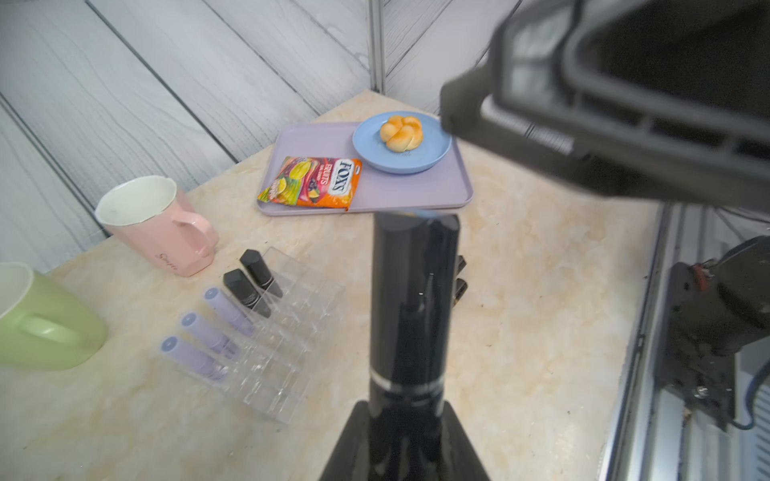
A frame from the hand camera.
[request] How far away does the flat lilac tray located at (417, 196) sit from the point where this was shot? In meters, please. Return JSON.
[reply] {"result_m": 0.467}
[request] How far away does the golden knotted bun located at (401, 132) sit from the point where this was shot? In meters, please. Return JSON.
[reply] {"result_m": 0.516}
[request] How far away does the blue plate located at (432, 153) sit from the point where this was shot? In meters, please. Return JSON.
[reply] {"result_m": 0.521}
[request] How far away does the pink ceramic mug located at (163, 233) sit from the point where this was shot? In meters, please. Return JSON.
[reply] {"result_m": 0.307}
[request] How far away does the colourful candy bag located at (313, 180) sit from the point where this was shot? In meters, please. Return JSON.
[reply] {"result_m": 0.441}
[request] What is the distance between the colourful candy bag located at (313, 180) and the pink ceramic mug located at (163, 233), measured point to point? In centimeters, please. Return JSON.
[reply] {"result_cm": 20.9}
